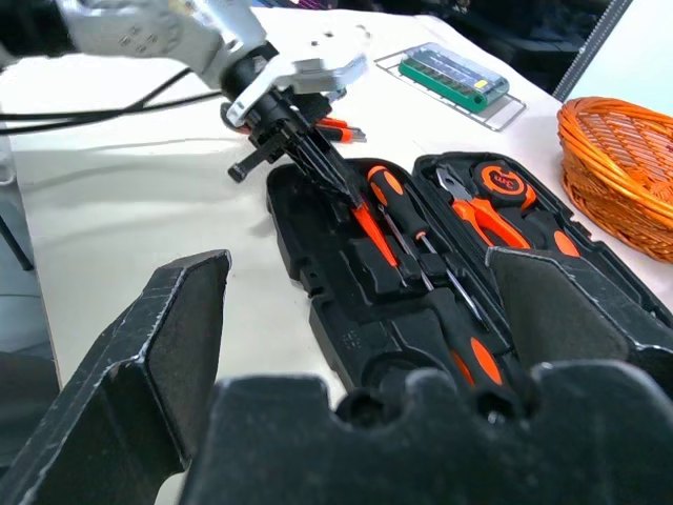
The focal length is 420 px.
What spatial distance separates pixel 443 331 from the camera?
276mm

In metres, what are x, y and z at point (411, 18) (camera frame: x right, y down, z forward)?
(0.167, -0.482, 0.856)

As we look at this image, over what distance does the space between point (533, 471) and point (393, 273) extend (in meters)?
0.26

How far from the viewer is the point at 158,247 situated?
293mm

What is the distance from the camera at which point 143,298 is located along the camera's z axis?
0.223 ft

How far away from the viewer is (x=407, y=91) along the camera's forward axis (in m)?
0.58

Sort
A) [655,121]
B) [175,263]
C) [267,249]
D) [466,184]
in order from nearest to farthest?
[175,263] → [267,249] → [466,184] → [655,121]

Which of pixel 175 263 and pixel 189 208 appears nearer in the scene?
pixel 175 263

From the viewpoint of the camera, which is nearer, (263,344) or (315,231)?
(263,344)

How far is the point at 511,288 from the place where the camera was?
9.1 cm

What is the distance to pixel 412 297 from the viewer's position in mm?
293

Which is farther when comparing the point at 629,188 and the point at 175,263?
the point at 629,188

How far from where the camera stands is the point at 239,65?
287 mm

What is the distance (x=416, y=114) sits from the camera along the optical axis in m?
0.54

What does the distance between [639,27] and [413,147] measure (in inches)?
26.15

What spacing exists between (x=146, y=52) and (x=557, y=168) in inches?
18.65

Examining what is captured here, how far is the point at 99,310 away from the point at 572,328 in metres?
0.26

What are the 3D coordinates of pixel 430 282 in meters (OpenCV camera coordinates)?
(0.073, 0.023, 0.305)

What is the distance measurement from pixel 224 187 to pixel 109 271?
0.391ft

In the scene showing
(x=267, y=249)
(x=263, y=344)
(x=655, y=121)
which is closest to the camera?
(x=263, y=344)

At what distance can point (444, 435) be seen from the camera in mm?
44

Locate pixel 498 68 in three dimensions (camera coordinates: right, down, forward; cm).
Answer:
(29.3, -31.9, 72.2)

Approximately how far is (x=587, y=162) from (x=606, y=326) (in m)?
0.40
